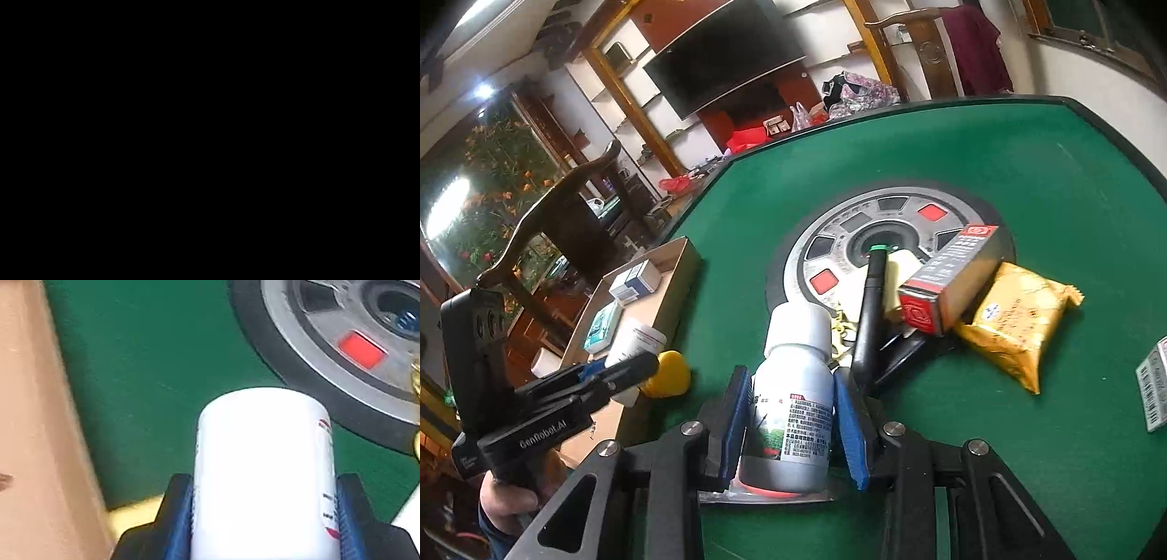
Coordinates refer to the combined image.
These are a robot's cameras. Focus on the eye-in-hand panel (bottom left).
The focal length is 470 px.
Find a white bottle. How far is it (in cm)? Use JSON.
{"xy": [262, 491], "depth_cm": 9.2}
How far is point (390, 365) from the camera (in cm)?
26.1
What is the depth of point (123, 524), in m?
0.133
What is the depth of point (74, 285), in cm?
24.7
